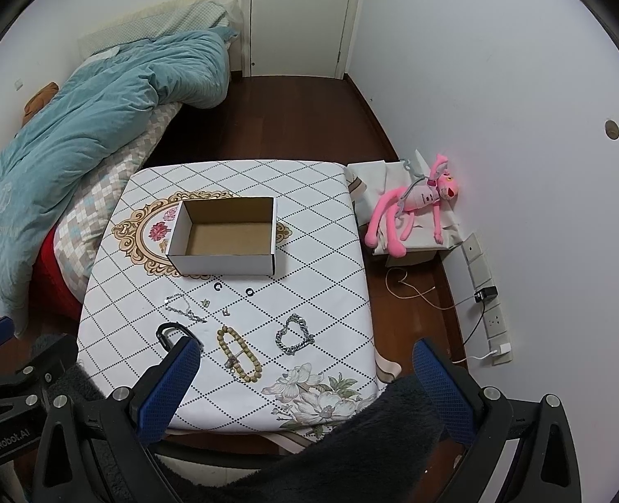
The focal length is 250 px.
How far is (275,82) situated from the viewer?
1.88 metres

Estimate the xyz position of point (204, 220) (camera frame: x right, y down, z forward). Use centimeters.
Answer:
(-21.1, -6.4, 47.7)

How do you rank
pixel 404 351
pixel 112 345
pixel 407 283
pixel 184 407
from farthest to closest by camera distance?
pixel 407 283, pixel 404 351, pixel 112 345, pixel 184 407

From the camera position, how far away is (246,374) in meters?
0.35

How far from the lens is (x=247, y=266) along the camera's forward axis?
415 mm

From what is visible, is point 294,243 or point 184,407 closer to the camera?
point 184,407

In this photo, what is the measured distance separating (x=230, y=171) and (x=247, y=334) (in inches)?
15.26

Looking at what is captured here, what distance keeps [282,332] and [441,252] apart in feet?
2.67

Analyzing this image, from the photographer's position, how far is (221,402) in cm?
32.2

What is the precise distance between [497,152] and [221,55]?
154.3 cm

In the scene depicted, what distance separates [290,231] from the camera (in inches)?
19.66

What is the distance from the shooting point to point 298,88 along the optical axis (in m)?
1.84

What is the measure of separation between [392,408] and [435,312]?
727 millimetres

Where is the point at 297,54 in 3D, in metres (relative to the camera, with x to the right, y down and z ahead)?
(-0.103, -1.788, 1.790)

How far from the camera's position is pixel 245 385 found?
1.126ft

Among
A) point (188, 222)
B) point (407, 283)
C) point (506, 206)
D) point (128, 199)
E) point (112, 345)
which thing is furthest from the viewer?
point (407, 283)

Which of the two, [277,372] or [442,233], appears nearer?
[277,372]

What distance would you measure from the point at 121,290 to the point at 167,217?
186 mm

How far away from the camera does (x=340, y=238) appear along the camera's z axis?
19.73 inches

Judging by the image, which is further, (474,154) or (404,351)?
(404,351)

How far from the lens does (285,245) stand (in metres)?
0.48

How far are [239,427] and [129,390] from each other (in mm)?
335

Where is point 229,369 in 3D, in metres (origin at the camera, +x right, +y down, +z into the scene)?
(-0.126, 0.184, 0.353)
